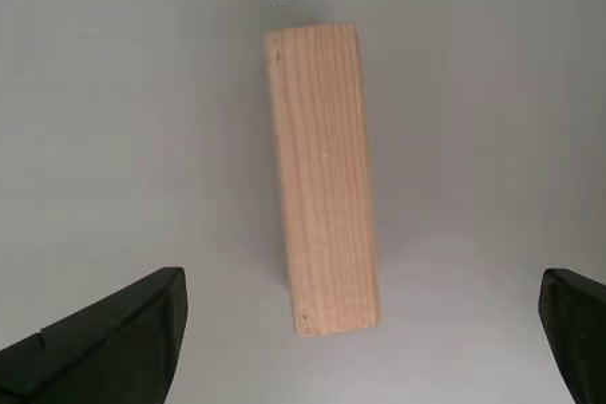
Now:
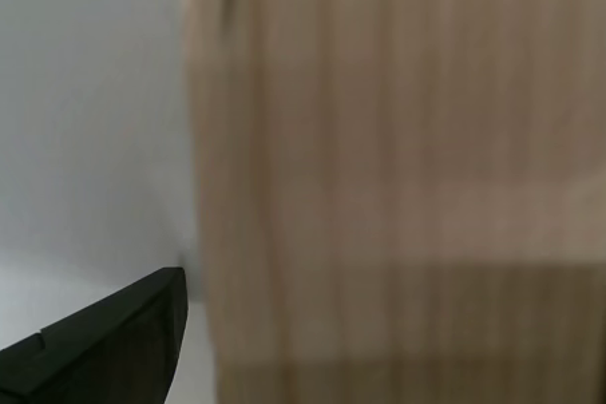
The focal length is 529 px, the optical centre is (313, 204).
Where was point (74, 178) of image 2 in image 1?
[180, 141]
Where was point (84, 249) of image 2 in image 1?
[185, 175]
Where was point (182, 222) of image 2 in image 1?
[231, 158]
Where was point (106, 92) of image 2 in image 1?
[195, 101]
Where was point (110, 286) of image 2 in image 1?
[197, 193]
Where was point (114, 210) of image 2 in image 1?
[199, 155]
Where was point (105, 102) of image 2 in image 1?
[194, 105]
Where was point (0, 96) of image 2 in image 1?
[147, 106]
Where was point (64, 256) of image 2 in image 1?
[175, 179]
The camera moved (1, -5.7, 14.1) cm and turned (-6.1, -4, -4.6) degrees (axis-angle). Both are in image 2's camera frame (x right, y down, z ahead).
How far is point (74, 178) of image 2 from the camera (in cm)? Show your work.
In image 1: (180, 141)
Lens distortion: small
Without the rotation = (180, 141) rotated by (6.1, 4, 4.6) degrees = (224, 75)
Parallax in x = 224 - 74 = 150 px
Pixels from centre = 224 - 313 = -89 px
Depth = (focal length × move right - pixels from centre × move ahead) / parallax = (529 × 1 - (-89) × 14.1) / 150 = (529 - (-1254.9)) / 150 = 1783.9 / 150 = 11.9 cm
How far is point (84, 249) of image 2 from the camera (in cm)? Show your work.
In image 1: (185, 175)
Lens distortion: small
Without the rotation = (185, 175) rotated by (6.1, 4, 4.6) degrees = (227, 110)
Parallax in x = 227 - 84 = 143 px
Pixels from centre = 227 - 313 = -86 px
Depth = (focal length × move right - pixels from centre × move ahead) / parallax = (529 × 1 - (-86) × 14.1) / 143 = (529 - (-1212.6)) / 143 = 1741.6 / 143 = 12.2 cm
